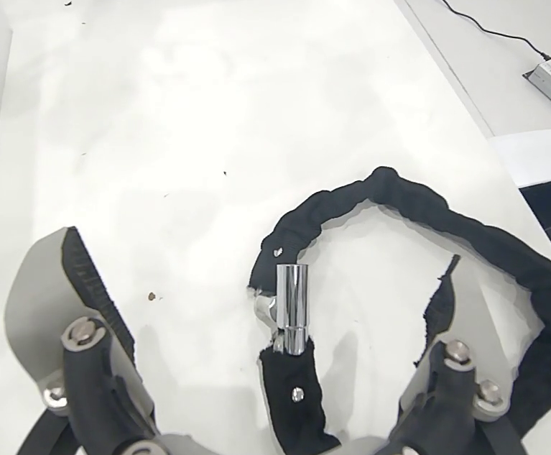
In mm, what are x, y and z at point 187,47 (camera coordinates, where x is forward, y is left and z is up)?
(336, 86, 175)

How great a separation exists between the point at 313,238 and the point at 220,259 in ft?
0.21

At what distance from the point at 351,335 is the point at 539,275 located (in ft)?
0.42

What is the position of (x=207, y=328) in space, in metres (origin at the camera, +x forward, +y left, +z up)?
(0.207, 0.042, -0.062)

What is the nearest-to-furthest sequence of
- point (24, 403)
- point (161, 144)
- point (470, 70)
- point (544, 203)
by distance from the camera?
1. point (24, 403)
2. point (161, 144)
3. point (544, 203)
4. point (470, 70)

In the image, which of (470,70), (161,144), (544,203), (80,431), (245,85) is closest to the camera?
(80,431)

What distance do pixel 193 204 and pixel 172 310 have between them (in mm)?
79

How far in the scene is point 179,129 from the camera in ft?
0.93

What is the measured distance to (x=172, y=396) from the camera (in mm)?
187

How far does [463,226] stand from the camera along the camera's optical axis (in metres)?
0.23

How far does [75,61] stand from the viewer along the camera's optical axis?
0.32m

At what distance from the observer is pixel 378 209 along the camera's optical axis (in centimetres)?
25.8

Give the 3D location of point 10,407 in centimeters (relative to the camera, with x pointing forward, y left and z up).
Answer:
(17.8, 14.7, -9.9)

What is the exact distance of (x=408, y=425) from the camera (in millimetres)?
70

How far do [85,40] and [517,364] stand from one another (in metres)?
0.45

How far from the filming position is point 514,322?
221 mm

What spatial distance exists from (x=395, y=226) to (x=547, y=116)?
1.42m

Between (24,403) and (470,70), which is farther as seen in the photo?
(470,70)

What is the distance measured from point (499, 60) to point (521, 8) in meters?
0.47

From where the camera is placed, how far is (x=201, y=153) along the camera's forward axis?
0.27 meters

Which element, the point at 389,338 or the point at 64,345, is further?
the point at 389,338

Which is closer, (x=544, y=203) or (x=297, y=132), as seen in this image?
(x=297, y=132)

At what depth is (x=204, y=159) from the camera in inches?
10.66
